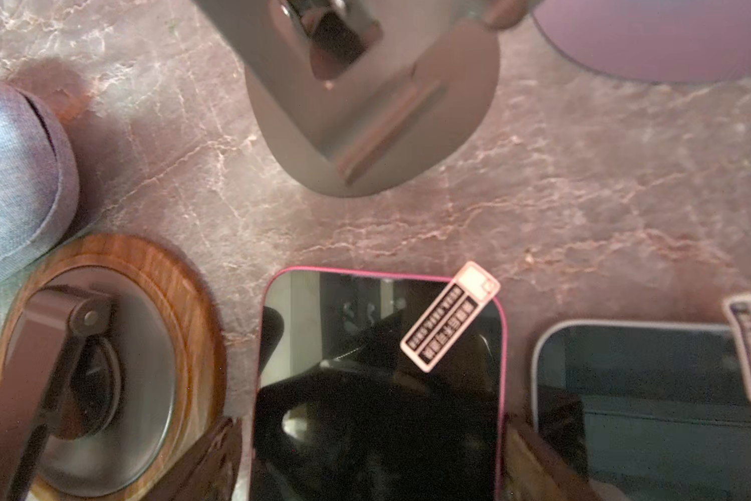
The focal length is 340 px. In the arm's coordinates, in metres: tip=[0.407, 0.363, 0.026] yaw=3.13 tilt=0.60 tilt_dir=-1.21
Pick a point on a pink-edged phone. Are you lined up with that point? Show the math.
Pink-edged phone: pixel (377, 409)
Going straight down, the gripper lands at: (364, 428)
Offset right in the image ~ 0.004 m
Offset up in the image ~ 0.005 m
Image right, in the arm's axes = (cos(yaw), sin(yaw)) = (cos(3.13), sin(3.13)) = (-1.000, 0.012)
Image up, in the arm's axes = (-sin(yaw), cos(yaw)) = (-0.012, -1.000)
Move = offset right * image right + offset up * image up = 0.004 * (-1.000, 0.012) + 0.005 * (-0.012, -1.000) = (-0.004, -0.005) m
Target = tip + move = (0.407, 0.363) + (-0.004, -0.005) = (0.403, 0.358) m
Distance to move = sqrt((-0.004)**2 + (-0.005)**2) = 0.006 m
Lined up (within 0.02 m)? 0.006 < 0.02, so yes
